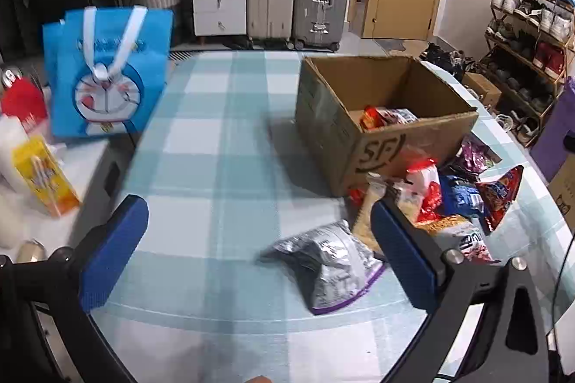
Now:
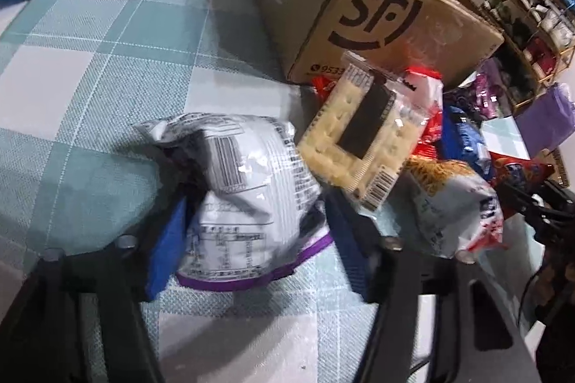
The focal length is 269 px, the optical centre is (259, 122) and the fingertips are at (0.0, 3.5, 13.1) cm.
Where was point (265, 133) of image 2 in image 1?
[338, 232]
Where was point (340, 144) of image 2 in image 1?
[372, 230]
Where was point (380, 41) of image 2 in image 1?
[386, 161]
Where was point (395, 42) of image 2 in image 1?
[395, 158]
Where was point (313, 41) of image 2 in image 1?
[347, 176]
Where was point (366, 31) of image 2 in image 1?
[376, 160]
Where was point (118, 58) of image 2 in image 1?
[229, 202]
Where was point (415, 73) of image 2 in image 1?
[412, 171]
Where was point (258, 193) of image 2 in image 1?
[344, 258]
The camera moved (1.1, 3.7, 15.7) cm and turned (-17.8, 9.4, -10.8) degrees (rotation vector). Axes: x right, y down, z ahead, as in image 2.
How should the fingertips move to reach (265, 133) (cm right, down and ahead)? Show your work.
Same point in image 1: (338, 232)
Lens distortion: too large to triangulate
Depth by eye ~ 12.5 cm
Right of the camera = (x - centre x) * depth / focal length = (265 - 259) * 12.5 / 269 = 0.3 cm
Down from the camera = (y - centre y) * depth / focal length = (133 - 122) * 12.5 / 269 = 0.5 cm
From the fingertips = (right, down, depth) - fingertips = (0.3, 0.5, 12.5) - (0.0, 3.5, 13.1) = (0.3, -3.0, -0.6) cm
Between the fingers? no
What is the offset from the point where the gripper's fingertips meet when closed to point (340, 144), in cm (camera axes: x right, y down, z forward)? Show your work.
Same point in image 1: (372, 230)
Lens distortion: too large to triangulate
Depth by eye ~ 17.4 cm
Right of the camera ~ 5.4 cm
Down from the camera ~ 1.4 cm
From the fingertips = (right, down, depth) - fingertips = (5.4, 1.4, 17.4) - (0.0, 3.5, 13.1) = (5.4, -2.1, 4.3) cm
Between the fingers? no
